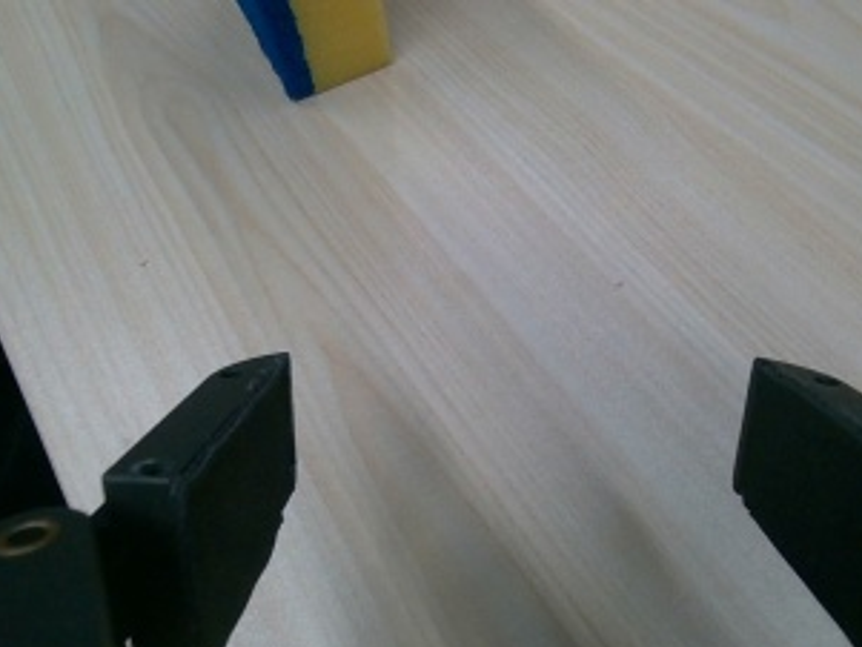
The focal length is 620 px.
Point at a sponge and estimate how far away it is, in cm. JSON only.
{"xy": [322, 35], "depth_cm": 17.4}
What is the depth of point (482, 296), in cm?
15.7
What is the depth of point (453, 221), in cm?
16.6
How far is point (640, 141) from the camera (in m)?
0.172
